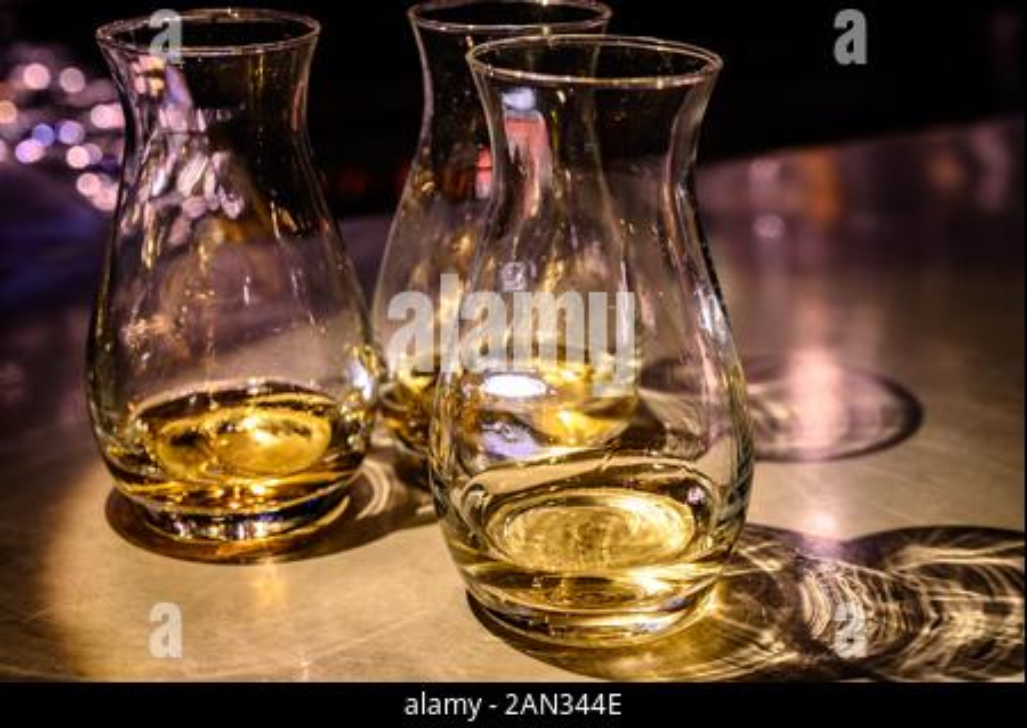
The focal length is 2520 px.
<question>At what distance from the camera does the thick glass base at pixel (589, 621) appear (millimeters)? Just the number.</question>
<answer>481</answer>
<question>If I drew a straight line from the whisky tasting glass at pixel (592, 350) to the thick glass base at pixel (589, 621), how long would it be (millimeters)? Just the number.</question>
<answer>70</answer>
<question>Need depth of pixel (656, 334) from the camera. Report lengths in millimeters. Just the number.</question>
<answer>495</answer>
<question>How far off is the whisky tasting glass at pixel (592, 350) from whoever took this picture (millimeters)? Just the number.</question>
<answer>527</answer>
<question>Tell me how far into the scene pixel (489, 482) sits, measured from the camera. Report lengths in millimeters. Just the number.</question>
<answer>500</answer>
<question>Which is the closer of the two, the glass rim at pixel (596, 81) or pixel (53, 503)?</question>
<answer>glass rim at pixel (596, 81)</answer>
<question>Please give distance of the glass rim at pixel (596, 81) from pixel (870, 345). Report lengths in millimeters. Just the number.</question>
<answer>208</answer>
